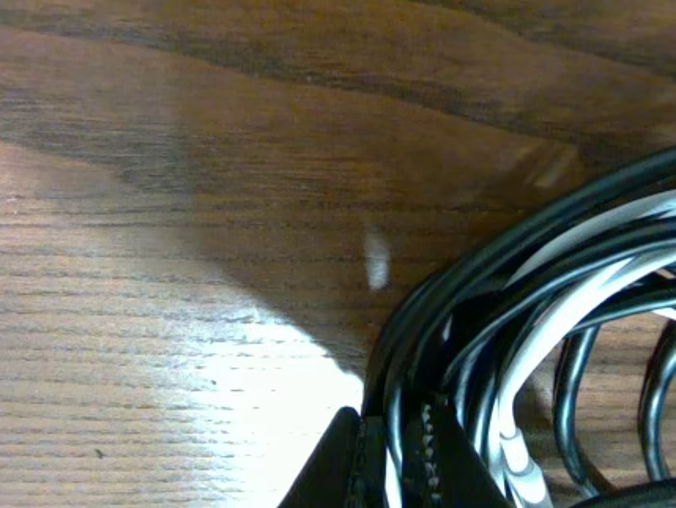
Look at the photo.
Prompt: hey which is further back, the point at (583, 456) or the point at (402, 52)
Response: the point at (583, 456)

Prompt: Looking at this photo, what's the depth of the point at (330, 213), in cm?
Response: 9.2 cm

Prompt: Is the point at (585, 98) nearer to the point the photo was taken from than the point at (506, 477)? Write 1 for yes and 0 for no.
Response: 1

Prompt: What's the distance to the point at (123, 185) from the camera position, in cm?
Response: 9.0 cm

